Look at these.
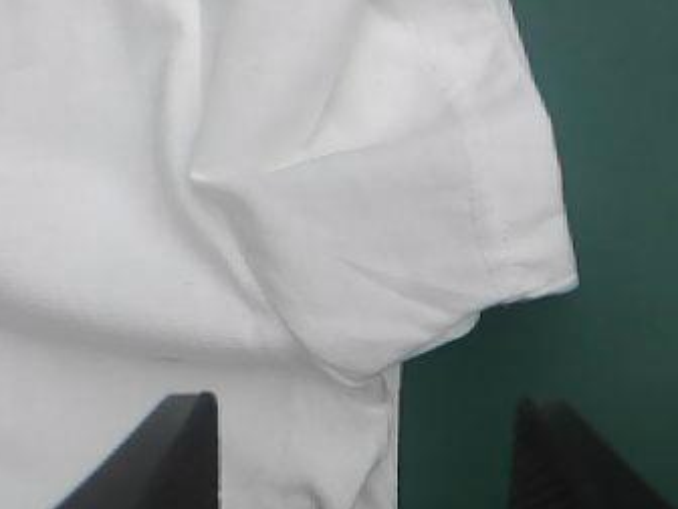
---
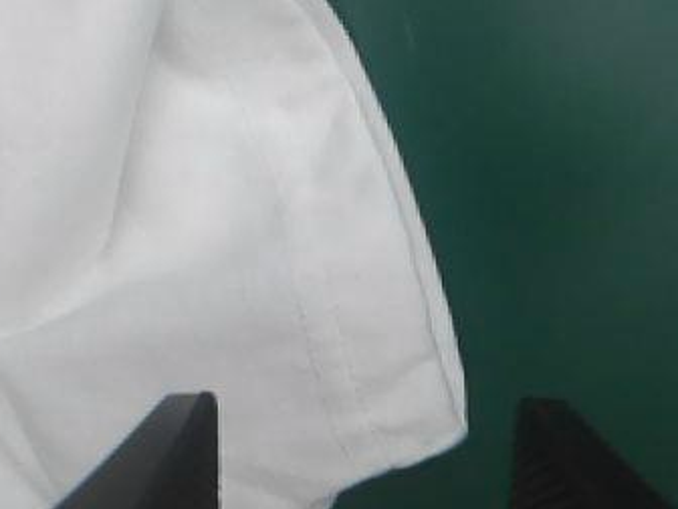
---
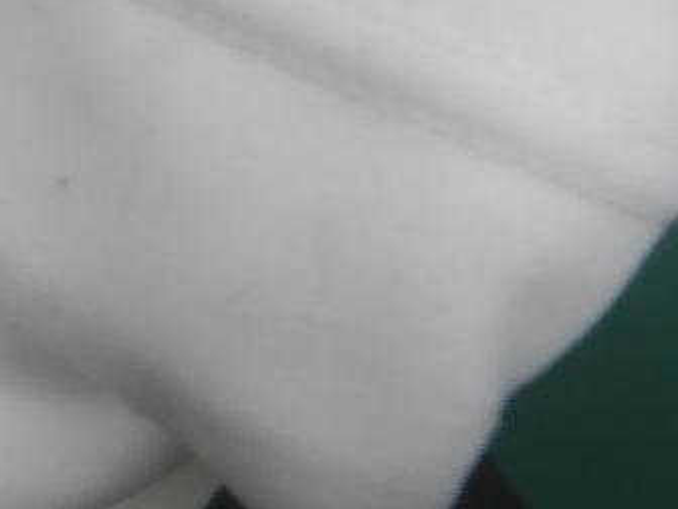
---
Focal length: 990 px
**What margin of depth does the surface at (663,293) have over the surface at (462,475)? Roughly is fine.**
approx. 3 inches

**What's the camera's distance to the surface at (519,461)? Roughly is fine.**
approx. 7 inches

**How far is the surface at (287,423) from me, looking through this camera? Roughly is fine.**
approx. 4 inches

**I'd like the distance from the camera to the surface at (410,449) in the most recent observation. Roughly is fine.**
approx. 4 inches

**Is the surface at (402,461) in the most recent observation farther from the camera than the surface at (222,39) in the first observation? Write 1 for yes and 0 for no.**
0

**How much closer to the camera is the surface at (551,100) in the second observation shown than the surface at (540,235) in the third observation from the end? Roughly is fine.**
2 inches

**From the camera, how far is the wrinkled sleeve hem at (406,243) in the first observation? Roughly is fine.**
approx. 10 inches

